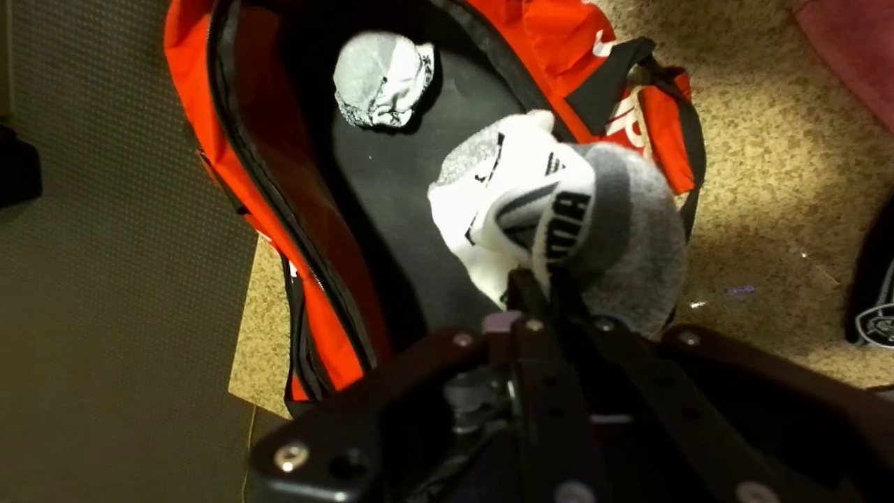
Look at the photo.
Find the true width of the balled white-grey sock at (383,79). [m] Around 0.086 m
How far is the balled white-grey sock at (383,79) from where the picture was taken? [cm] Around 44.4 cm
